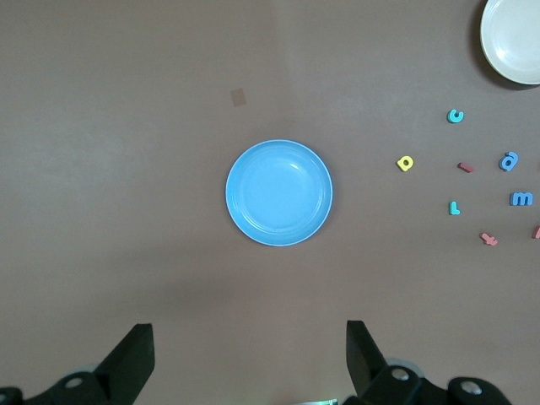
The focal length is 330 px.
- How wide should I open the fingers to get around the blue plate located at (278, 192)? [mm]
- Probably around 200 mm.
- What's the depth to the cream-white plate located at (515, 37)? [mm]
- The camera is 580 mm from the cream-white plate located at (515, 37).
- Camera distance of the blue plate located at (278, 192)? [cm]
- 62.1 cm from the camera.
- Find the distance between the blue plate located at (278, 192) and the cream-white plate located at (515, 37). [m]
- Around 0.505 m, point to point.
